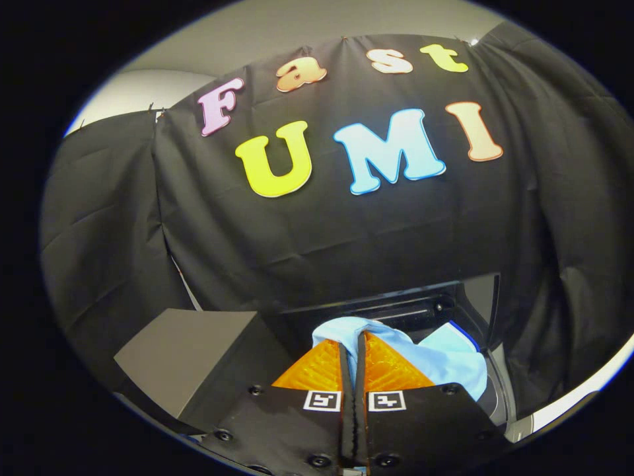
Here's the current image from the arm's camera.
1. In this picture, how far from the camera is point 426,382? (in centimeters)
6.7 centimeters
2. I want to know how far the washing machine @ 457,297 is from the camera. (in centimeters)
26.0 centimeters
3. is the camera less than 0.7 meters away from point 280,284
nope
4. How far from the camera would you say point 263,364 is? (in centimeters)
31.0 centimeters
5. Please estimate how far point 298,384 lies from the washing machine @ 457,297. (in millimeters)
286 millimeters
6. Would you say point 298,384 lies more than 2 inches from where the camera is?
yep
